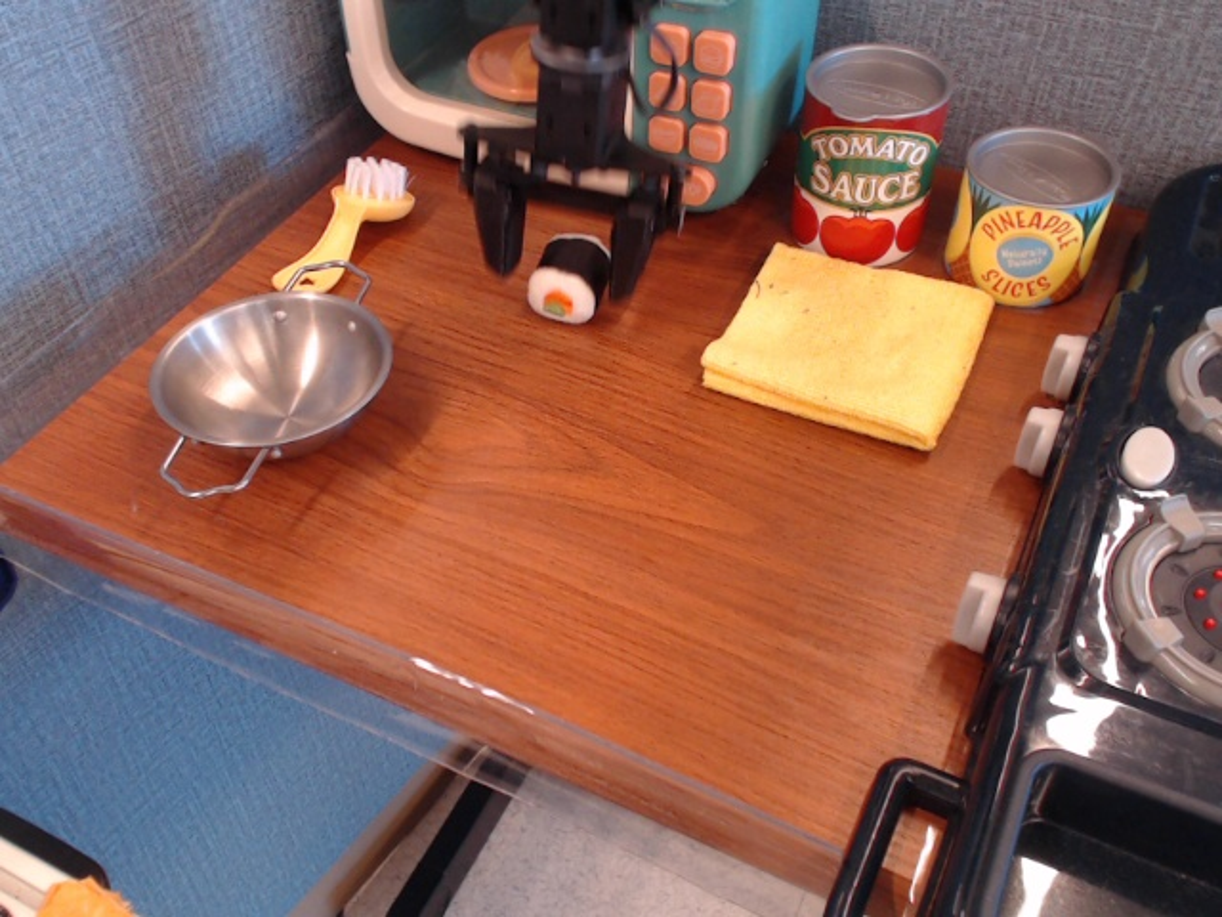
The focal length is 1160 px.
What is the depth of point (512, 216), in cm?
52.5
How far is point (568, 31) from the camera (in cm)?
45.2
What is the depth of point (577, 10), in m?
0.446
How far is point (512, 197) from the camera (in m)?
0.513
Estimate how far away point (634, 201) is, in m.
0.492
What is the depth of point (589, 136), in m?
0.478
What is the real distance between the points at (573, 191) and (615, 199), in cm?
1.9
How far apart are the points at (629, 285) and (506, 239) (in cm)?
6.0
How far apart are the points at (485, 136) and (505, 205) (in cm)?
3.1
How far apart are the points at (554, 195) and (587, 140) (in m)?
0.036
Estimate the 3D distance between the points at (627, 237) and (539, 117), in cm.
6.2
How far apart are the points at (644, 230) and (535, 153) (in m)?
0.056
